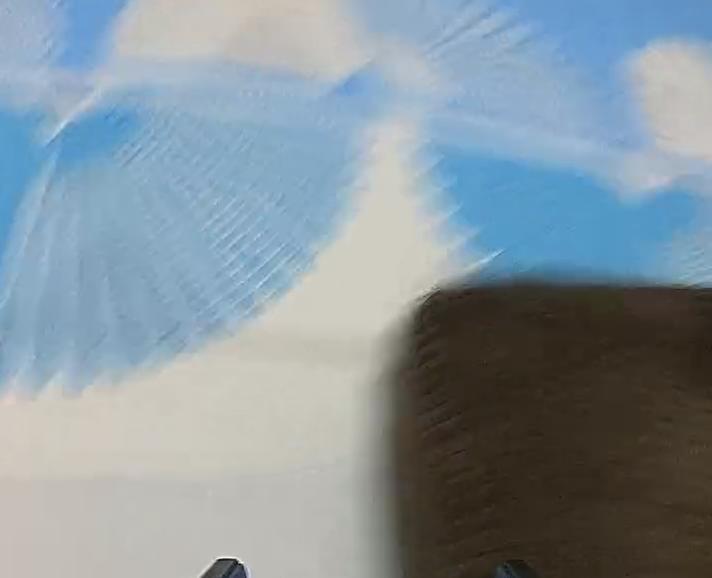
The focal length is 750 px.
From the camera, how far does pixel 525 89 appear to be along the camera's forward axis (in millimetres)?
392

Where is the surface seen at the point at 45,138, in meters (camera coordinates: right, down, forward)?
(-0.128, -0.066, 0.287)

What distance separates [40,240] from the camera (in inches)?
10.26

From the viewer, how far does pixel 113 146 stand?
29.4cm

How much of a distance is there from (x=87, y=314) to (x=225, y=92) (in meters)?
0.130

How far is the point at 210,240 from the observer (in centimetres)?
28.0

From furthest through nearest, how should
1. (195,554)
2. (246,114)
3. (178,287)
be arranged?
(246,114), (178,287), (195,554)

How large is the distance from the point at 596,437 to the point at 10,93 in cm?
27.4

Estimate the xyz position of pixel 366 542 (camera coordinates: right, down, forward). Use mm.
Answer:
(3, 81, 229)

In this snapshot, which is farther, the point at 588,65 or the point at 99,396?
the point at 588,65

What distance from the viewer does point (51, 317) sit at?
0.244m

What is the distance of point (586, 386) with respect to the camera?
0.635 ft

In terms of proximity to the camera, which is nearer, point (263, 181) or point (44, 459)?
point (44, 459)

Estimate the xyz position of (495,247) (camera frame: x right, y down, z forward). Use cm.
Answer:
(6.0, -1.9, 31.8)

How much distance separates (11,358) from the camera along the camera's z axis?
23.2 cm

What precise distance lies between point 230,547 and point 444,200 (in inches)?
7.01

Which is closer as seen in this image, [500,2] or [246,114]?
[246,114]

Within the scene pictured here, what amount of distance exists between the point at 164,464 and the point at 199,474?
12 mm

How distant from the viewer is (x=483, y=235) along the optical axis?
32.0cm

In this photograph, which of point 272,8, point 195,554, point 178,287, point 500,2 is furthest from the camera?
point 500,2

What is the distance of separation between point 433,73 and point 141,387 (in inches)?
9.01

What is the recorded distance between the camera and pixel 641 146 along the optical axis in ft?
1.300

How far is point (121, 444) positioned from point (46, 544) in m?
0.041
